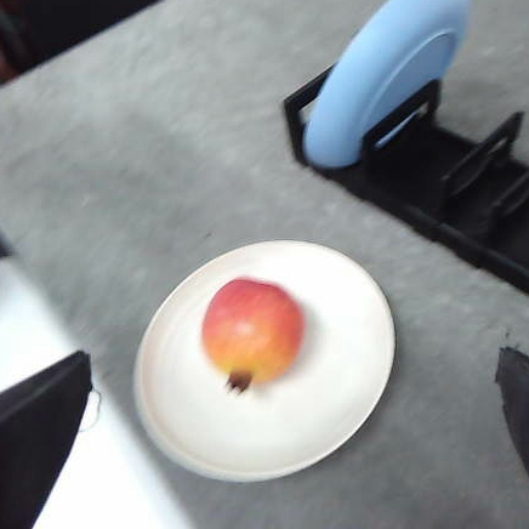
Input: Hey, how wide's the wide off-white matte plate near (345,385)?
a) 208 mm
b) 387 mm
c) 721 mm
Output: a) 208 mm
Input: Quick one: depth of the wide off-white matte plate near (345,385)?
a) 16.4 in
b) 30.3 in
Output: a) 16.4 in
